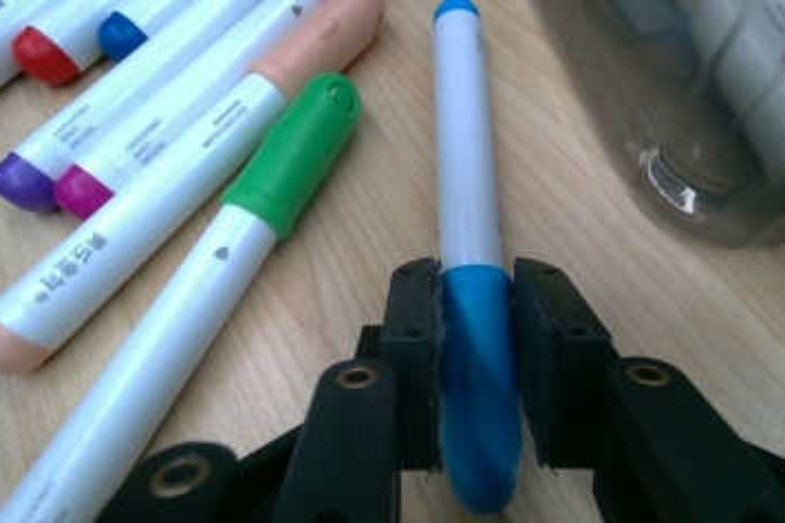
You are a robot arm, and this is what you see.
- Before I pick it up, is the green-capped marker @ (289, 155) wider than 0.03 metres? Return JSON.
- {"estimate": false}
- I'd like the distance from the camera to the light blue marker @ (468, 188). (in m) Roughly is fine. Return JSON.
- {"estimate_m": 0.10}
